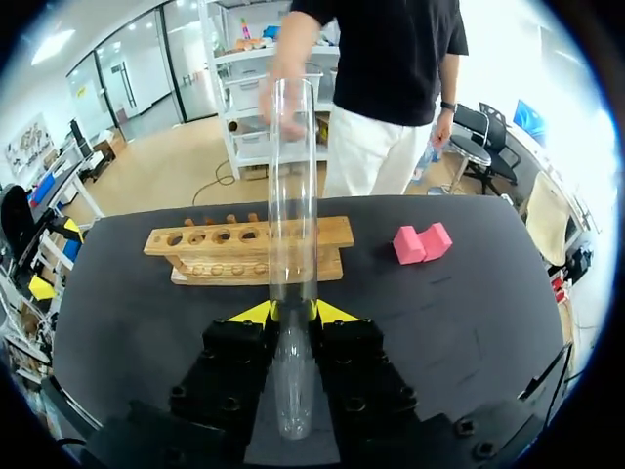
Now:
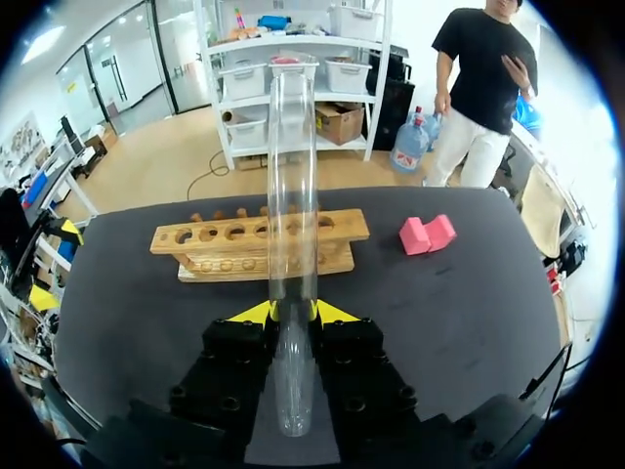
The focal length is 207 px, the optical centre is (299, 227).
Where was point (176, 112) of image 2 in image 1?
[184, 121]
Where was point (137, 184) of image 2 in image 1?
[143, 190]
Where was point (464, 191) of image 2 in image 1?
[461, 199]
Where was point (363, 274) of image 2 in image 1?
[353, 282]
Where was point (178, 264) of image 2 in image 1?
[171, 266]
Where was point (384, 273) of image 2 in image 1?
[374, 282]
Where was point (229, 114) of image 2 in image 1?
[234, 124]
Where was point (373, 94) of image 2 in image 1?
hidden
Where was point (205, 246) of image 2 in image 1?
[193, 249]
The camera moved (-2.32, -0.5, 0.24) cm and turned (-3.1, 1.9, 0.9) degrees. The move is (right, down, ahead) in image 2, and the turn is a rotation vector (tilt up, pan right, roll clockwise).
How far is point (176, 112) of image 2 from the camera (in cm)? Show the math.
Same point in image 1: (184, 121)
Lens distortion: too large to triangulate
Estimated depth ≈ 252.6 cm
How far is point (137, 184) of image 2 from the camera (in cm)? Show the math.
Same point in image 1: (143, 190)
Lens distortion: too large to triangulate
Estimated depth ≈ 158.9 cm
